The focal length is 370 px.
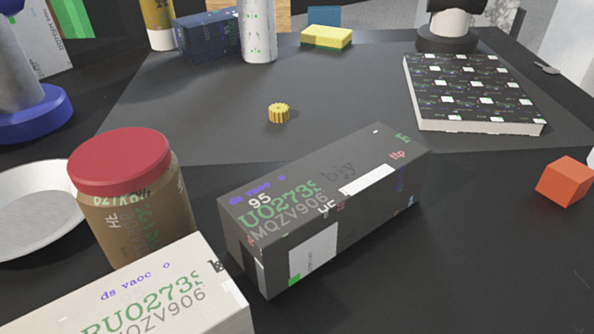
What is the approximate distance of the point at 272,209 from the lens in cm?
29.7

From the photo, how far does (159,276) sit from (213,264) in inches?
1.39

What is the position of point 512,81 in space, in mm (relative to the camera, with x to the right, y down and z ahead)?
(330, -131, 567)

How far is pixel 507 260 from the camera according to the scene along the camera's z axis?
0.34m

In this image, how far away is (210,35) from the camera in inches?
26.91

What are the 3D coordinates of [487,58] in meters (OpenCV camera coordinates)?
(0.327, -0.186, 0.636)

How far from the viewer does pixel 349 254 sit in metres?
0.34

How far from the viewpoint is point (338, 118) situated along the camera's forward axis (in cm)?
53.3

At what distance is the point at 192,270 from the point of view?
24.9 cm

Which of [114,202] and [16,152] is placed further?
[16,152]

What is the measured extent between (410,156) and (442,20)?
442 millimetres

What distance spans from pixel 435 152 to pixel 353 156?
164mm

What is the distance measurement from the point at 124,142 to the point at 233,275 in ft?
0.48

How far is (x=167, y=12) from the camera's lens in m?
0.72

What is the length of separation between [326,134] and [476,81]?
0.26 meters

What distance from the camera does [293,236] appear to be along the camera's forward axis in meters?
0.28

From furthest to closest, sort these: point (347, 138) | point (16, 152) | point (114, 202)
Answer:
point (16, 152) > point (347, 138) > point (114, 202)

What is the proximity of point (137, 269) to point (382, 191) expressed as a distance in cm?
21.0

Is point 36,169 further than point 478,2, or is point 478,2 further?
point 478,2

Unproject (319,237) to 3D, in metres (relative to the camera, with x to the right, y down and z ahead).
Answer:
(0.018, 0.059, 0.308)

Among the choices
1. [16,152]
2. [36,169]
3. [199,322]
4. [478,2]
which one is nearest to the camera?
[199,322]

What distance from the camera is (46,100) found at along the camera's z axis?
0.52 meters
